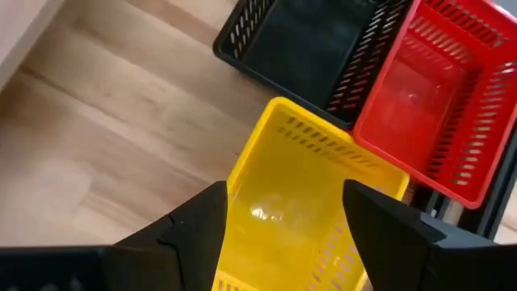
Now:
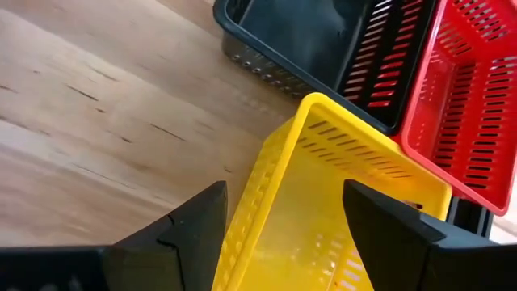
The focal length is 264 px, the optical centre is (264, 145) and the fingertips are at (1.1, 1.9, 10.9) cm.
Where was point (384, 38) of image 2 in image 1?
[366, 53]
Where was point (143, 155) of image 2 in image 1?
[181, 139]
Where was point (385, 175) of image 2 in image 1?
[359, 164]
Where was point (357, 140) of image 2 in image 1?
[319, 132]
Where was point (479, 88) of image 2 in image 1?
[480, 92]
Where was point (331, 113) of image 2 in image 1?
[293, 111]
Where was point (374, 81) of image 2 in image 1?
[351, 88]
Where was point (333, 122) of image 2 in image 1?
[298, 118]
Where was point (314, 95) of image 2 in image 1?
[278, 98]
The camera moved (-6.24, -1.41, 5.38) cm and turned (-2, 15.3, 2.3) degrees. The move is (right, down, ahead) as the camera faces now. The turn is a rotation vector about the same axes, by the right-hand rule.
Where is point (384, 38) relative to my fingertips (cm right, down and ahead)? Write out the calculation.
In image 1: (366, 53)
Lens distortion: small
Corrected for the turn = (366, 53) rotated by (2, -15.3, -2.3) degrees = (288, 46)
Disparity in x = 288 − 384 = -96 px
Pixels from centre = 288 − 264 = 24 px
Depth = (focal length × move right − pixels from centre × move ahead) / disparity = (264 × (-6.24) − 24 × 5.38) / (-96) = (-1647.36 − 129.12) / (-96) = -1776.48 / (-96) = 18.5 cm
Right of the camera = (x − centre x) × depth / focal length = (384 − 264) × 18.5 / 264 = 8.4 cm
Down from the camera = (y − centre y) × depth / focal length = (38 − 145) × 18.5 / 264 = -7.5 cm
Offset = (right, down, depth) − fingertips = (8.4, -7.5, 18.5) − (1.1, 1.9, 10.9) = (7.3, -9.4, 7.6) cm
If I closed now, would that point be between the fingertips? no
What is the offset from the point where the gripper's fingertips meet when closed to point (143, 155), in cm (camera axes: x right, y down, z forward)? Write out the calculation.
In image 1: (181, 139)
Lens distortion: small
Corrected for the turn = (181, 139) rotated by (2, -15.3, -2.3) degrees = (94, 134)
Disparity in x = 94 − 143 = -49 px
Pixels from centre = 94 − 264 = -170 px
Depth = (focal length × move right − pixels from centre × move ahead) / disparity = (264 × (-6.24) − (-170) × 5.38) / (-49) = (-1647.36 − (-914.6)) / (-49) = -732.76 / (-49) = 15.0 cm
Right of the camera = (x − centre x) × depth / focal length = (143 − 264) × 15.0 / 264 = -6.9 cm
Down from the camera = (y − centre y) × depth / focal length = (155 − 145) × 15.0 / 264 = 0.6 cm
Offset = (right, down, depth) − fingertips = (-6.9, 0.6, 15.0) − (1.1, 1.9, 10.9) = (-8.0, -1.3, 4.1) cm
If I closed now, would that point be between the fingertips? no
